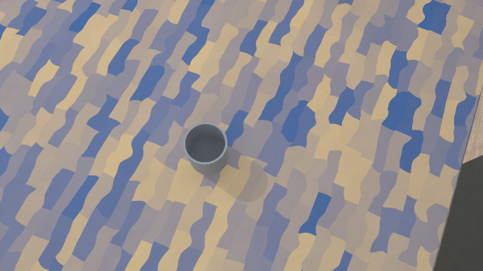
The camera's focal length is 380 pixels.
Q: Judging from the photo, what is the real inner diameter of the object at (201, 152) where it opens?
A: 1.3 in
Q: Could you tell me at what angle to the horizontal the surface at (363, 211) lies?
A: 0°
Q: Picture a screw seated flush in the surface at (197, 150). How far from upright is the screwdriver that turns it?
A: 0°
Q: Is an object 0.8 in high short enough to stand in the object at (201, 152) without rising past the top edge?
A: yes
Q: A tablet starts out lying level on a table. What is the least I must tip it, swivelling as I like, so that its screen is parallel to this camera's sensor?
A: 19°
